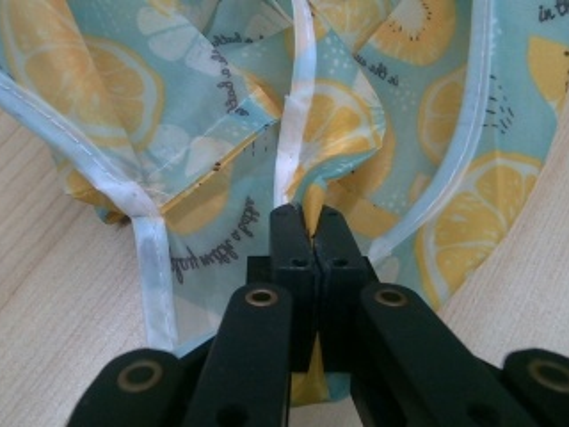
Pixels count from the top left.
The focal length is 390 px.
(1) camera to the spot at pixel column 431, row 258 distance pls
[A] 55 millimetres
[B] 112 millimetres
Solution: [B] 112 millimetres
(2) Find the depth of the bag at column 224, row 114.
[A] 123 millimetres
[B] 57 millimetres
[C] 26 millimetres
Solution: [A] 123 millimetres
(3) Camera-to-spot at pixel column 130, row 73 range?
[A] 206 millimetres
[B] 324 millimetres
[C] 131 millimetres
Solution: [C] 131 millimetres
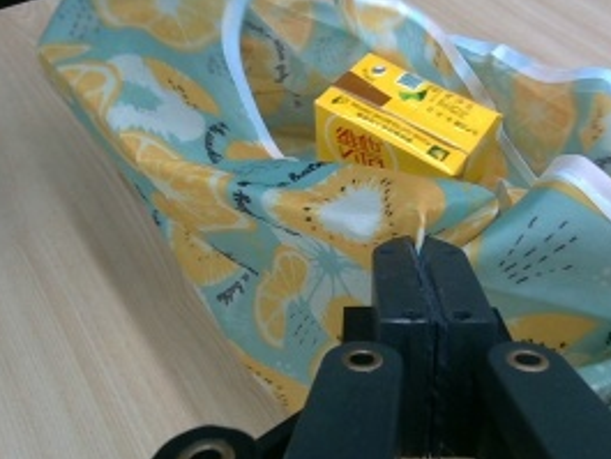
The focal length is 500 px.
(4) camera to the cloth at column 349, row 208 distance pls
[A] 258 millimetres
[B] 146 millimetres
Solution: [B] 146 millimetres
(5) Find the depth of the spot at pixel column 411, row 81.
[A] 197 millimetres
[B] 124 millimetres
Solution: [A] 197 millimetres
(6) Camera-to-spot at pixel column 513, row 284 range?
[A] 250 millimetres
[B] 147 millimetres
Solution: [B] 147 millimetres
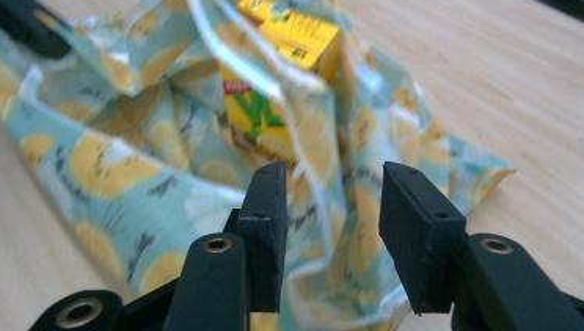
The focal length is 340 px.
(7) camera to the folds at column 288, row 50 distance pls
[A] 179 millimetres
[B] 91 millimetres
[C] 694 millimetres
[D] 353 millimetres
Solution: [A] 179 millimetres
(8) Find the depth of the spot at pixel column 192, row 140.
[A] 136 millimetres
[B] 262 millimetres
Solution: [B] 262 millimetres
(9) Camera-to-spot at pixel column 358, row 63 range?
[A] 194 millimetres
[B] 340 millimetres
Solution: [A] 194 millimetres
